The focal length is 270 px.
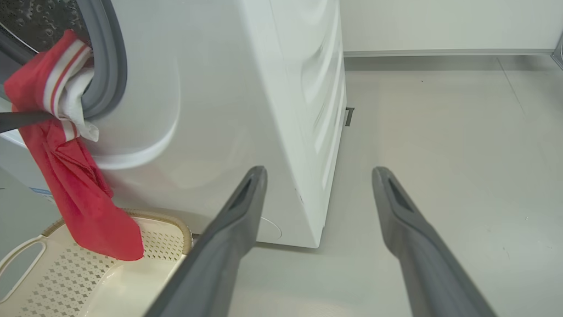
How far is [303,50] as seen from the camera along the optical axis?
0.35m

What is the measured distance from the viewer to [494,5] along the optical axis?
676 millimetres

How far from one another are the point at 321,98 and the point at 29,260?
1.819 feet

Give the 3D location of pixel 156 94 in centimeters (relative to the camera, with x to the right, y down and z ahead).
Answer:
(-13.9, -7.1, 31.1)

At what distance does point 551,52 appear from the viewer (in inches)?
27.93

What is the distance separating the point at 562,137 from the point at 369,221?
1.692 ft

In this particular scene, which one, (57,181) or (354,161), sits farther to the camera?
(354,161)

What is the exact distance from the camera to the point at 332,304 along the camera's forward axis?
0.44 metres

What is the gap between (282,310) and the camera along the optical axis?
1.473 ft

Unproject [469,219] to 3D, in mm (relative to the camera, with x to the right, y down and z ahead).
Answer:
(358, 116, 486)

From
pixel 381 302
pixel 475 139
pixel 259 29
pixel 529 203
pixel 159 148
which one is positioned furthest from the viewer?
pixel 475 139

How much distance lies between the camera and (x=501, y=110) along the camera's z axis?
2.212 feet

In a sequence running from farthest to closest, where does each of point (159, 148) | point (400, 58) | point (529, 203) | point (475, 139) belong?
point (400, 58)
point (475, 139)
point (529, 203)
point (159, 148)

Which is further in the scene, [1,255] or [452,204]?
[1,255]

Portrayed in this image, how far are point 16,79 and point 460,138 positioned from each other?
0.81 m

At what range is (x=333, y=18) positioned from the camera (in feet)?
1.87

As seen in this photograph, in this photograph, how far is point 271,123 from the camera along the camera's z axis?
27.9 cm

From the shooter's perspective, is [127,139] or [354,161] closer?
[127,139]

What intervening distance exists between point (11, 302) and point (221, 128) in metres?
0.45

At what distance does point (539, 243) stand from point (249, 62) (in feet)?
1.86

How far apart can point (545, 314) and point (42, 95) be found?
0.74 m

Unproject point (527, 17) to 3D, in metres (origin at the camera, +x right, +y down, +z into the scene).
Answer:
(0.656, -0.382, 0.669)

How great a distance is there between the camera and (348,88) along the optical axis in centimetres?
89.4
